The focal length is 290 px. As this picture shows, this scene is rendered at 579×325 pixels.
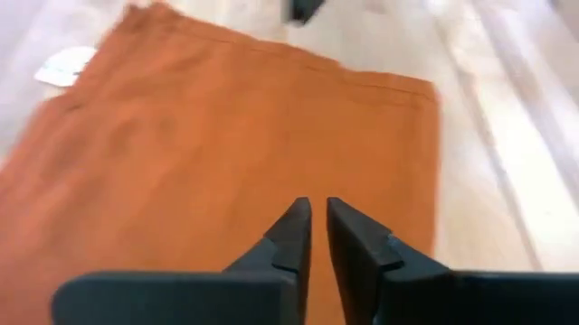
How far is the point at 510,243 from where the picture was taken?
17.4cm

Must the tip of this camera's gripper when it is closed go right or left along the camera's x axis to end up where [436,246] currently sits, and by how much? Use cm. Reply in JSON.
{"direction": "right", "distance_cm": 7.3}

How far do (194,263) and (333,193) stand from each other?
8.5 centimetres

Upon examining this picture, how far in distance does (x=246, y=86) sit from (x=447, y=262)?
0.167 m

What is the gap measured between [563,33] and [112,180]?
418 mm

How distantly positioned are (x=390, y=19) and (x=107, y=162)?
25.9 cm

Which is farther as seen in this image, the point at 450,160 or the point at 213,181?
the point at 450,160

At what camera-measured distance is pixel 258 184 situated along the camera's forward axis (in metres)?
0.170

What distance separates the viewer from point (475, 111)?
0.224 m

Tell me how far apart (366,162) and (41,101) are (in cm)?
21.0

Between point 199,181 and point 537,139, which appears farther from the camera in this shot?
point 537,139

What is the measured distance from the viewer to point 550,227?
0.599 ft

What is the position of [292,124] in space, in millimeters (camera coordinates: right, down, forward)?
(0, -27, 192)

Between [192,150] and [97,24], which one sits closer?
[192,150]

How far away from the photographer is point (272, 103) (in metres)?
0.199

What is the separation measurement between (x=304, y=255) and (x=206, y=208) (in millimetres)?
103

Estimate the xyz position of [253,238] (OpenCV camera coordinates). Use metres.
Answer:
(-0.020, 0.039, 0.155)

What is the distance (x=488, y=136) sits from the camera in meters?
0.213

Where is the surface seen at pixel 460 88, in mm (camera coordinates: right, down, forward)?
(136, -63, 235)

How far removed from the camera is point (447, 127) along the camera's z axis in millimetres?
213

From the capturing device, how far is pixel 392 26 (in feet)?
0.865

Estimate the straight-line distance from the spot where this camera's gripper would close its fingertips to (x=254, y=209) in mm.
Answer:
62

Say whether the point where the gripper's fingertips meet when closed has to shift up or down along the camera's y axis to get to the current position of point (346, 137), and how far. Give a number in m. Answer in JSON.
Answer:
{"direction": "up", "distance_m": 0.037}

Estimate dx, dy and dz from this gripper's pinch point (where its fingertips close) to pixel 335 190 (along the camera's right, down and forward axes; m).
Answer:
(0.016, -0.004, 0.066)

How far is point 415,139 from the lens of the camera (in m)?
0.202
